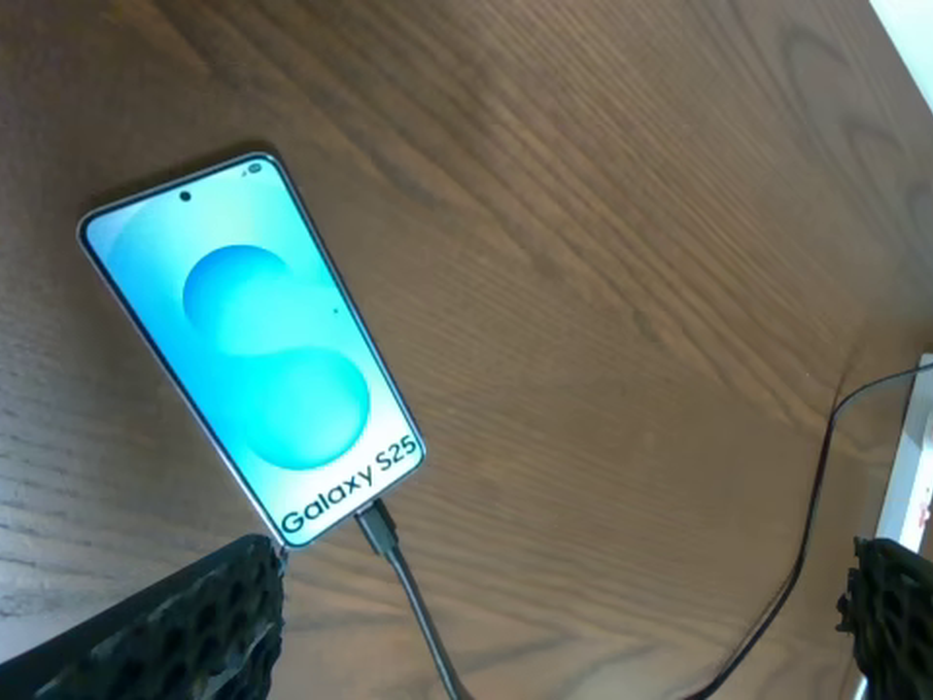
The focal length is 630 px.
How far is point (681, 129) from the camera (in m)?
0.388
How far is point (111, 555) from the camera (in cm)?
22.2
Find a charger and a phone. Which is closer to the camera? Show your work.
Charger: pixel (380, 525), depth ≈ 28.3 cm
Phone: pixel (257, 350), depth ≈ 23.9 cm
Comparison: 23.9 < 28.3
Closer to the camera: phone
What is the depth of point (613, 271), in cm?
36.4
